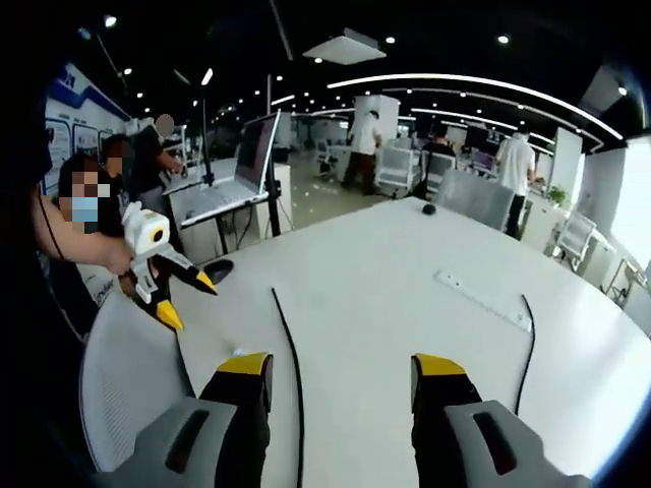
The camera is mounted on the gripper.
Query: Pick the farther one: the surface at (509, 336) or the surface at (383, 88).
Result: The surface at (383, 88)
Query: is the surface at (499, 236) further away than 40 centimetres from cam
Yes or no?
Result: Yes
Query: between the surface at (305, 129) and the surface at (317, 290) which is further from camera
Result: The surface at (305, 129)
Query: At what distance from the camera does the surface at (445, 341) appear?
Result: 34.2 centimetres
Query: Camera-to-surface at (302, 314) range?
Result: 40.5 centimetres
